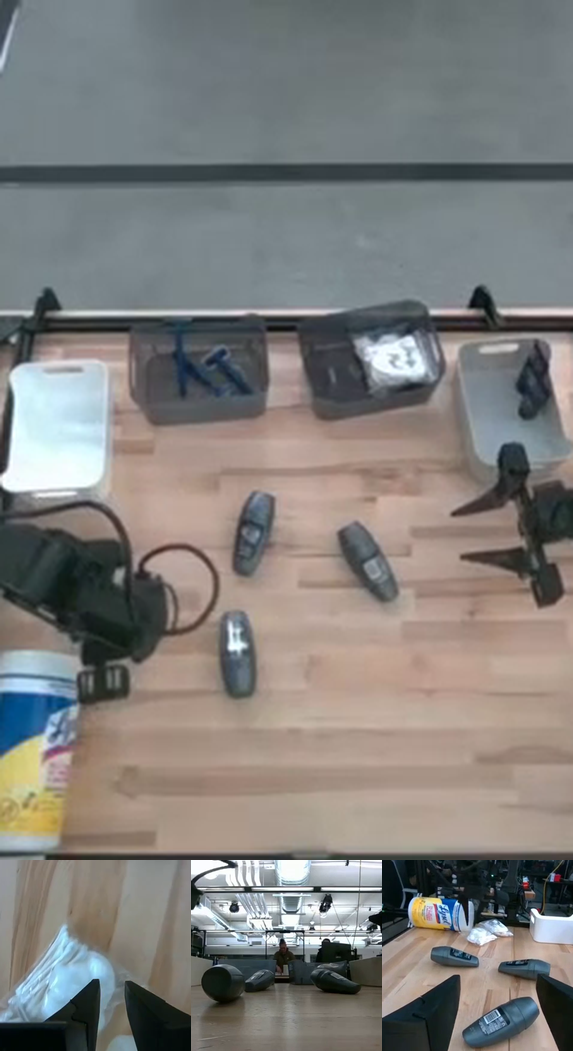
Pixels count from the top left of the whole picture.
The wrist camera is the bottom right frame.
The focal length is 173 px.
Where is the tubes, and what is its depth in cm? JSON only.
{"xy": [501, 1016], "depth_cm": 23.6}
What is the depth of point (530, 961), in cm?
36.5
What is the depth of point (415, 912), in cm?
58.2
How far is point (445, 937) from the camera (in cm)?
56.5
